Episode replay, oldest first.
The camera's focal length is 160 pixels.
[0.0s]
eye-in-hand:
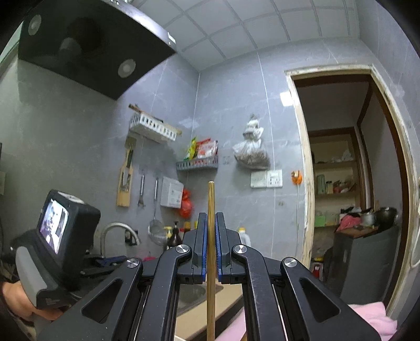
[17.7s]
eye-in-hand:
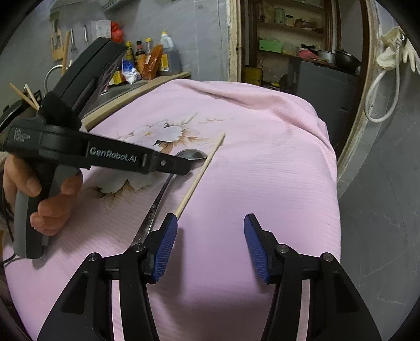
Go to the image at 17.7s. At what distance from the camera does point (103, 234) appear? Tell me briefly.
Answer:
127 mm.
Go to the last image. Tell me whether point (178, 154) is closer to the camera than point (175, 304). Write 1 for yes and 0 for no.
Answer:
0
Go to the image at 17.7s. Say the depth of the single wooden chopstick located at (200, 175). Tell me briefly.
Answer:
Looks like 179 mm.
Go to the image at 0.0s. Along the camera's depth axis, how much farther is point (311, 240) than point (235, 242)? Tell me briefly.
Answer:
Around 532 mm, I think.
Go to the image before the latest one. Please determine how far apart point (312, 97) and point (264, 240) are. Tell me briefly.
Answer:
They're about 1588 mm apart.
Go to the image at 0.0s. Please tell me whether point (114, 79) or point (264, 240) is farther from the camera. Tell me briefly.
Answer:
Point (264, 240) is further.
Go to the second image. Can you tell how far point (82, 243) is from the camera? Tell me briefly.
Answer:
About 116 mm from the camera.
